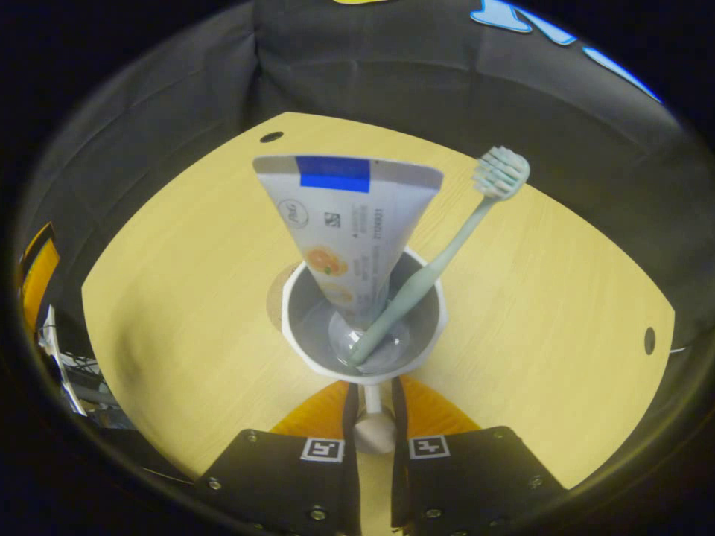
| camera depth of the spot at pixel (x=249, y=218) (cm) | 32.3 |
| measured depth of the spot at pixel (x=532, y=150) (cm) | 28.8 |
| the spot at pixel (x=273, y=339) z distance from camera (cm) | 23.2 |
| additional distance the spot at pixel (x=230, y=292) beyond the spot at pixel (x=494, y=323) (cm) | 5.4 |
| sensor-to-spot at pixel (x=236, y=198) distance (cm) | 35.2 |
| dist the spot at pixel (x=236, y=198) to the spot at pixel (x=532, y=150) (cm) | 52.2 |
